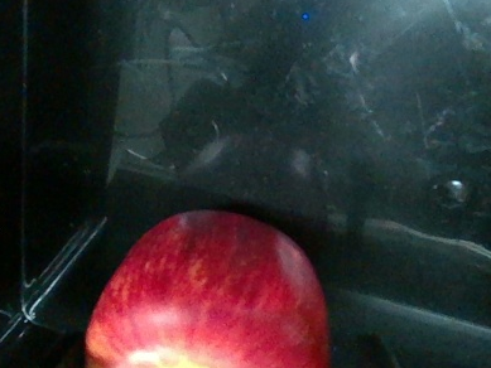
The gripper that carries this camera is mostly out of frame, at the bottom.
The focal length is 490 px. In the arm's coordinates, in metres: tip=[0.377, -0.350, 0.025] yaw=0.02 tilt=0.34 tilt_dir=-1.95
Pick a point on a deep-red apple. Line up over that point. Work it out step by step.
Deep-red apple: at (208, 342)
Where the gripper would land: (223, 363)
Offset right in the image ≈ 0.004 m
Offset up in the image ≈ 0.038 m
Image right, in the arm's axes = (cos(yaw), sin(yaw)) = (cos(0.02), sin(0.02)) = (1.000, 0.020)
Image up, in the arm's axes = (-sin(yaw), cos(yaw)) = (-0.020, 1.000)
Move = offset right * image right + offset up * image up = 0.004 * (1.000, 0.020) + 0.038 * (-0.020, 1.000) = (0.003, 0.038) m
New position = tip + move = (0.377, -0.350) + (0.003, 0.038) = (0.380, -0.312) m
Distance to move = sqrt(0.003^2 + 0.038^2) = 0.038 m
Lined up to begin with (within 0.02 m)? 0.038 >= 0.02, so no
